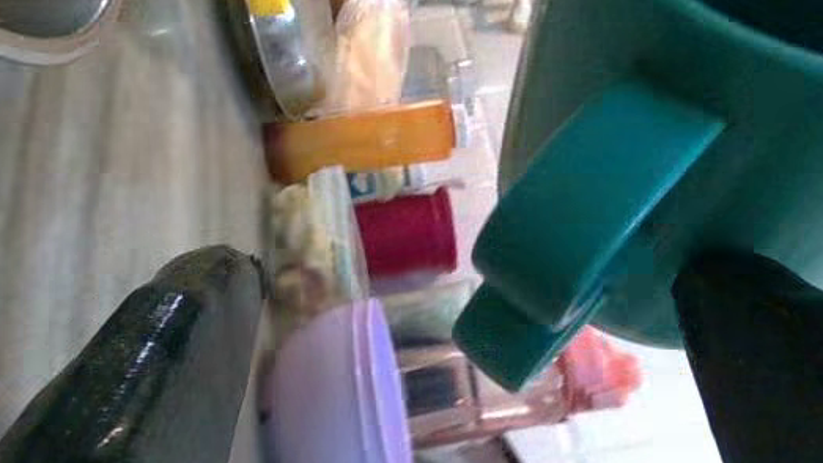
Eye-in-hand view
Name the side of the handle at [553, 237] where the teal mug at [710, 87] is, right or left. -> right
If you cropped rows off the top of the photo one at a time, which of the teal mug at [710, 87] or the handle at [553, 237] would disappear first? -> the teal mug
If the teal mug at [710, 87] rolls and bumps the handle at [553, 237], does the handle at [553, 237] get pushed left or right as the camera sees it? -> left
